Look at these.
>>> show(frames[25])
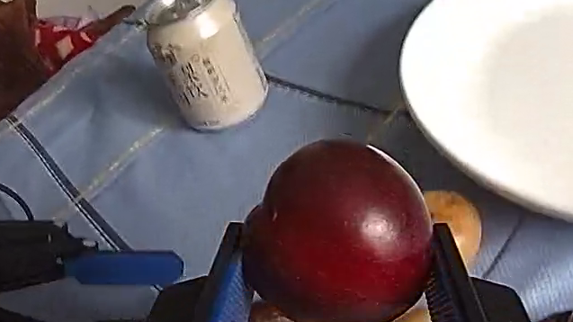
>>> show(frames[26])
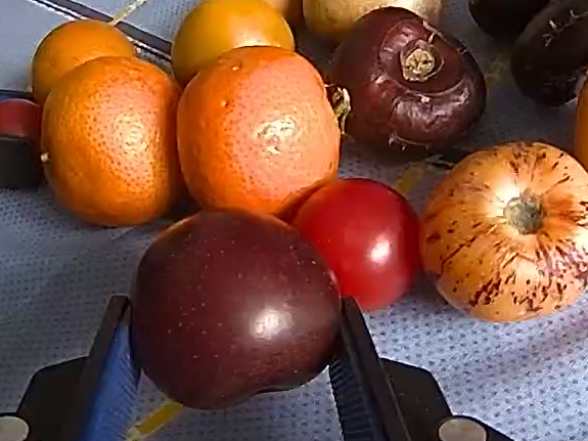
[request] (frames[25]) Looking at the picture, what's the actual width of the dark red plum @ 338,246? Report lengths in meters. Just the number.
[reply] 0.037
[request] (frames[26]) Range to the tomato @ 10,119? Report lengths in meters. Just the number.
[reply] 0.200
